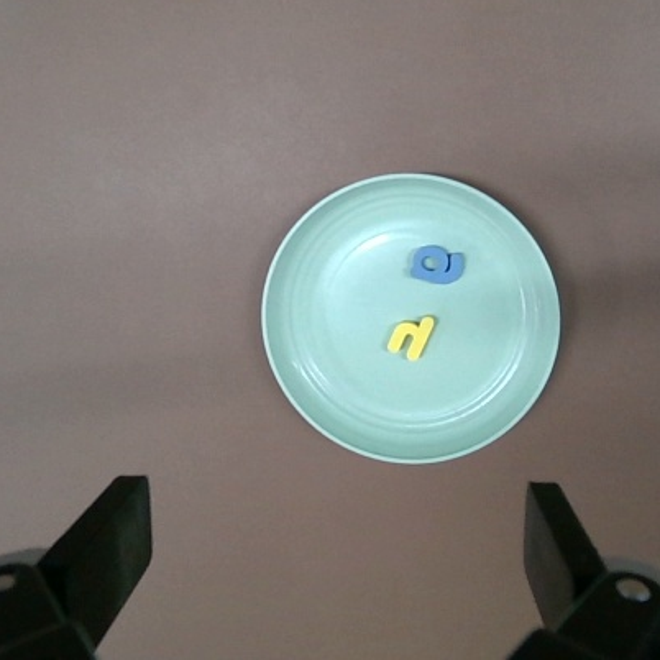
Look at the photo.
1. Left or right: which way must the jaws travel to line up with the yellow letter? Answer in a sentence.
Relative to my fingers, the yellow letter is on my right.
2. Quick one: fingertip distance to the green plate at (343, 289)? I need it in cm. Answer in a sentence.
The gap from the gripper tips to the green plate is around 28.9 cm.
3. Suppose you drive the end effector forward by 15 cm. Would you still come up short of the yellow letter? (yes/no)
Yes.
